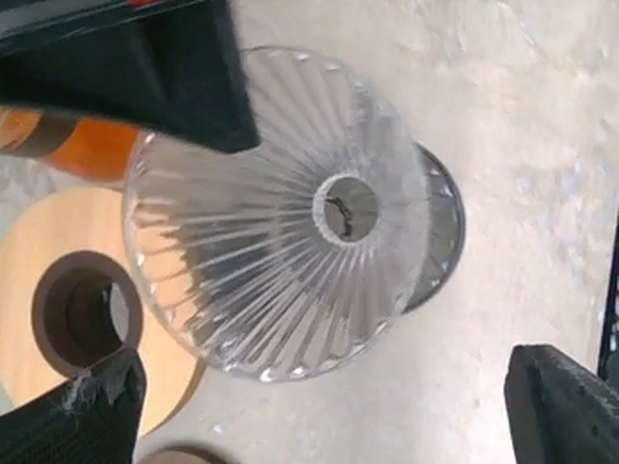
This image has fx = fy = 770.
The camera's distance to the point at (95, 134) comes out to 46.2 centimetres.
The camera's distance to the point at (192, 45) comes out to 20.0 centimetres.
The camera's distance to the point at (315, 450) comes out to 47.0 centimetres.
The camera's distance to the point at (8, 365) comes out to 37.7 centimetres.
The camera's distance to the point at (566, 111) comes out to 41.4 centimetres.
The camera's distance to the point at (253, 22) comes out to 48.7 centimetres.
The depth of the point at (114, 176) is 51.0 centimetres.
